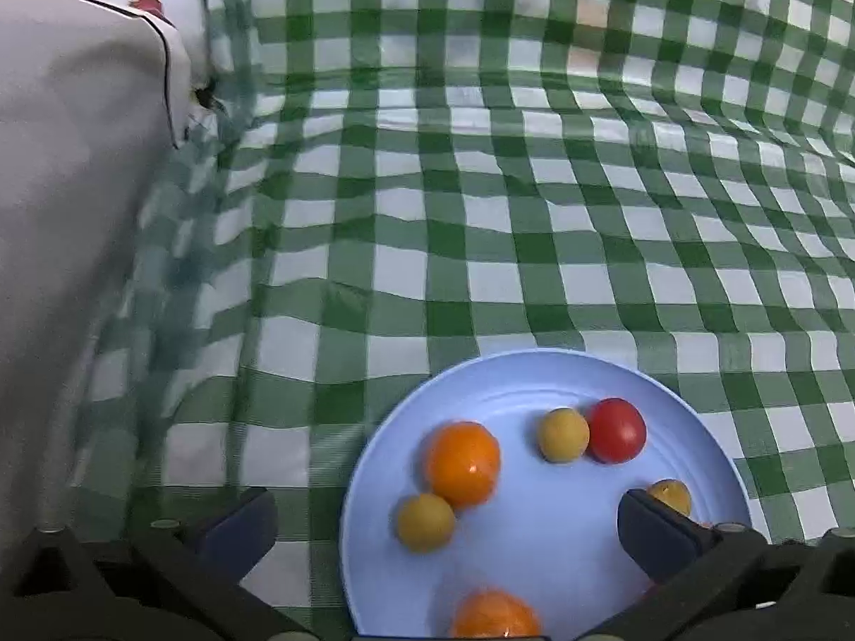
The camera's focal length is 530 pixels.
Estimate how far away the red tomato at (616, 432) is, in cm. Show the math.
Physical size ≈ 3.3 cm
Edge pixels: (616, 397), (617, 464)
Apparent size = √((617 − 616)² + (464 − 397)²) = 67 px
Distance = focal length × physical size ÷ apparent size = 530 × 3.3 ÷ 67 = 26.1 cm
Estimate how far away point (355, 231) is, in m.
0.313
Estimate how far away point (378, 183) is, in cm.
34.7
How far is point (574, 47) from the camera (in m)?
0.433
